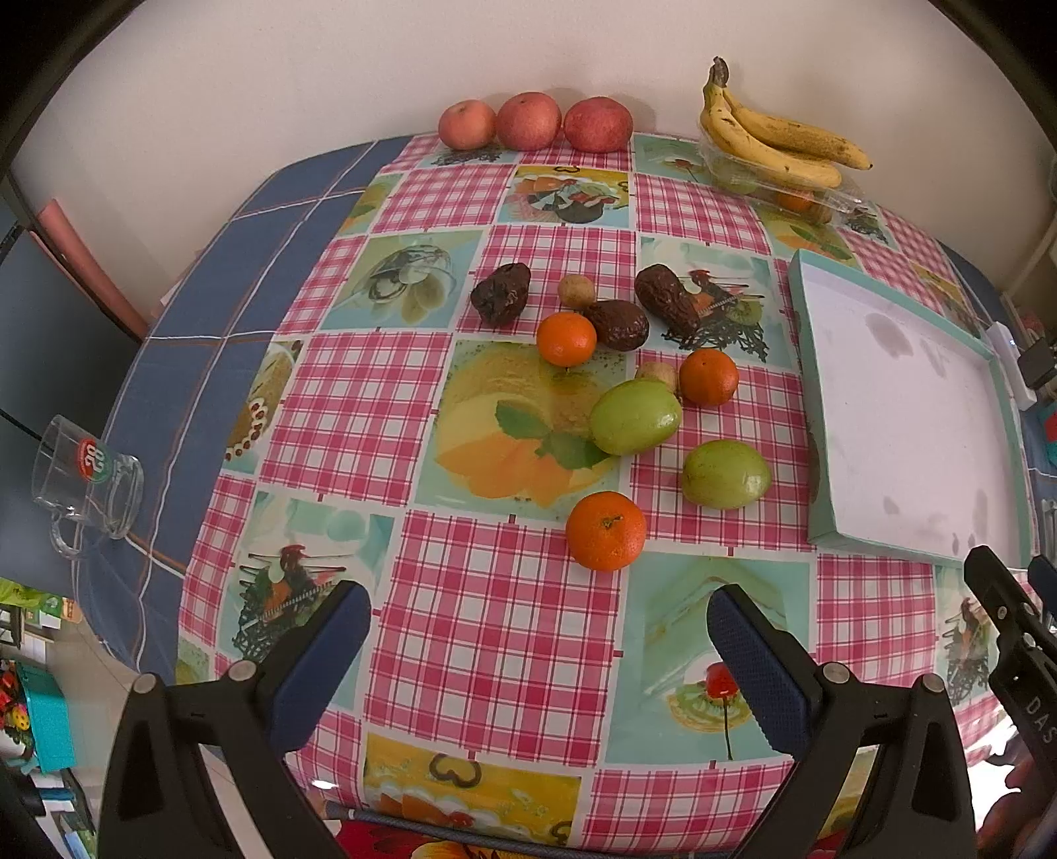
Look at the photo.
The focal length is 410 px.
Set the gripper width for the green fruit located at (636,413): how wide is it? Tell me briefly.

Around 1.9 inches across.

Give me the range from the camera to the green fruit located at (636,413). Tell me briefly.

Approximately 7.9 inches.

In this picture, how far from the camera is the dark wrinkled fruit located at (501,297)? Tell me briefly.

Depth: 9.5 inches.

